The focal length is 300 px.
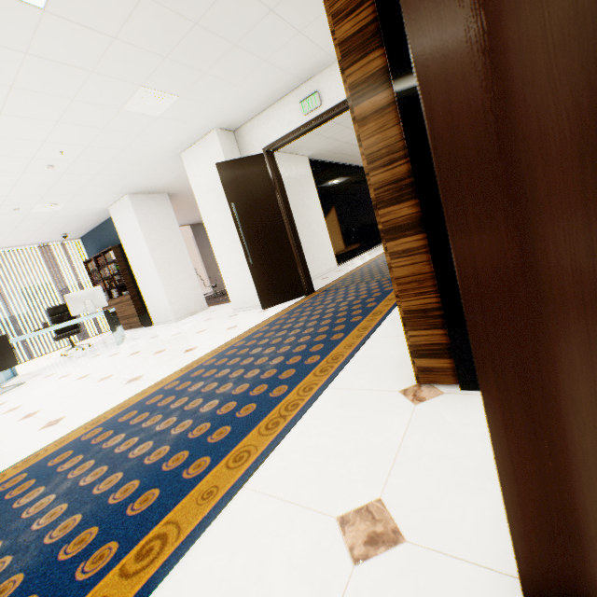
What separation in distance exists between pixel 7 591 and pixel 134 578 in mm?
521

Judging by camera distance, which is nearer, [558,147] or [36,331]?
[558,147]

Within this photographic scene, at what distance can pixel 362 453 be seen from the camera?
1.20 metres

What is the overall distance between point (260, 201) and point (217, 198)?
0.83 m

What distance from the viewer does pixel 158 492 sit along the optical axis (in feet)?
4.35

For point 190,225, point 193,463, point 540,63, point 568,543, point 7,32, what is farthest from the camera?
point 190,225

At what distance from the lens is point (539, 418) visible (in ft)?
1.71

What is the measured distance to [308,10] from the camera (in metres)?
2.91

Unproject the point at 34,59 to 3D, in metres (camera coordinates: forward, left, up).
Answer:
(2.54, 2.25, 2.03)

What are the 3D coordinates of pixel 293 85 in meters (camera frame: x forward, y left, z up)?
(4.16, 0.07, 2.97)

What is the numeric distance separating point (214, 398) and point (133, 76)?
3.34 meters

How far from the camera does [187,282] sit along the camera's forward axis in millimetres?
7387

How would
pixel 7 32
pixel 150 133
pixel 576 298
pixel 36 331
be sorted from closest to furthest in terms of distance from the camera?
pixel 576 298
pixel 7 32
pixel 150 133
pixel 36 331

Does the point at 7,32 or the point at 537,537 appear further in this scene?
the point at 7,32

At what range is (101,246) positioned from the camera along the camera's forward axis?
8633mm

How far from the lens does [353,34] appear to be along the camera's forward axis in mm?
1229

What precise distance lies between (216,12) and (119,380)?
3772 millimetres

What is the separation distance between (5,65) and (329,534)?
159 inches

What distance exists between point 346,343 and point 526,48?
2.13 metres

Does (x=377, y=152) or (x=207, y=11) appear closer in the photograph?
(x=377, y=152)

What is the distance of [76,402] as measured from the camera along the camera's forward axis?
3051 millimetres

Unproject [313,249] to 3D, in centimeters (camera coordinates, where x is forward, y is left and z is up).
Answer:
(737, -38, 121)

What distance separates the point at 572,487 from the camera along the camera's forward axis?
0.53 m
